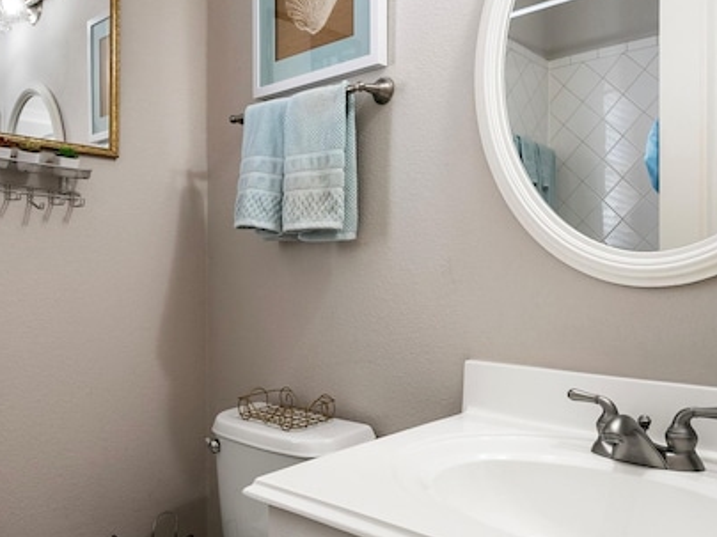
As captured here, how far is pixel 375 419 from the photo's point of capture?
140 centimetres

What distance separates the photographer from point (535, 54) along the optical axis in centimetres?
117

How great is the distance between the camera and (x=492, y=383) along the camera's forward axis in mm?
1170

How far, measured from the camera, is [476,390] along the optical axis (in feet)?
3.90

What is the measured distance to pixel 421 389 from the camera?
132cm

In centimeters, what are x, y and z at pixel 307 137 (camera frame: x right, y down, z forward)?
(-11, -29, 140)

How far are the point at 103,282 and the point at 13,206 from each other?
0.88ft

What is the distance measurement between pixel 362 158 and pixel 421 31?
29 cm

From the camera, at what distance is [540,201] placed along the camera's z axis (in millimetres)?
1132

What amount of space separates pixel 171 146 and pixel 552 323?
1.16 meters

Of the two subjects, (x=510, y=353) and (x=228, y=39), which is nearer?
(x=510, y=353)

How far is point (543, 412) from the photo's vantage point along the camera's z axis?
1.10 m

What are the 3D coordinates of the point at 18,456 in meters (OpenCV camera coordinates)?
(-0.78, 0.43, 1.46)

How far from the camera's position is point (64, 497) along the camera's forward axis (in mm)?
1539

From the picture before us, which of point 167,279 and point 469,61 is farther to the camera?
point 167,279

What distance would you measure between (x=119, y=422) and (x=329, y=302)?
2.13 ft

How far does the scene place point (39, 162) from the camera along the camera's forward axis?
4.82 feet

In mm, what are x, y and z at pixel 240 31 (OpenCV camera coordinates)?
(-317, -640, 1751)

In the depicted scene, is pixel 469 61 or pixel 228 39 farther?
pixel 228 39

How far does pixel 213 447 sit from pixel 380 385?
0.41 metres

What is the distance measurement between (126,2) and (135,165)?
42cm

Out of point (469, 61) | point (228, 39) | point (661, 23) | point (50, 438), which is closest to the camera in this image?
point (661, 23)

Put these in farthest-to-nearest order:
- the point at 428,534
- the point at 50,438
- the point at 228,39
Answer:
1. the point at 228,39
2. the point at 50,438
3. the point at 428,534
